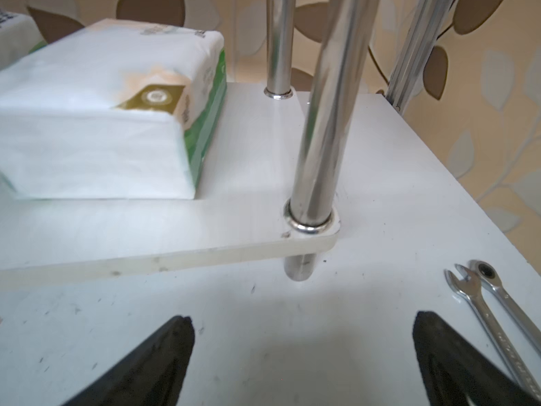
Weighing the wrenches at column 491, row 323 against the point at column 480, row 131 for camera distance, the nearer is the wrenches at column 491, row 323.
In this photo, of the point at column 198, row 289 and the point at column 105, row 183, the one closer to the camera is the point at column 105, row 183.
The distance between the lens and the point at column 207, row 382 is fifteen centimetres.
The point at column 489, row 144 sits twenty-seven centimetres from the camera.
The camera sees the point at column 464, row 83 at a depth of twenty-nine centimetres.
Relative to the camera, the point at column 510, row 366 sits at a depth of fourteen centimetres.
